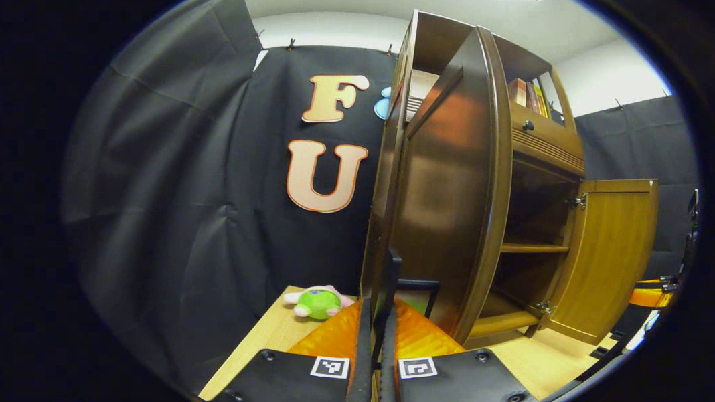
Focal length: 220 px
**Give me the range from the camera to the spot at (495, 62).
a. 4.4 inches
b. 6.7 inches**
a

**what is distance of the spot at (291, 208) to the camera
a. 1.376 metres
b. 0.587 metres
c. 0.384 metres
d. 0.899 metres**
d

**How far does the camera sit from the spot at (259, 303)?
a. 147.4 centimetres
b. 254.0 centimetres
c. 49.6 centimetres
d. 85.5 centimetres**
d

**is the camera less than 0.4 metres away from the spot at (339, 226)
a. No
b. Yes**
a

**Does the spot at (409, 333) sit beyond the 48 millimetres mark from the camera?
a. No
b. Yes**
b

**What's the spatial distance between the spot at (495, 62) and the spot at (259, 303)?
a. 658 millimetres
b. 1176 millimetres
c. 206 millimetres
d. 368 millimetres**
b

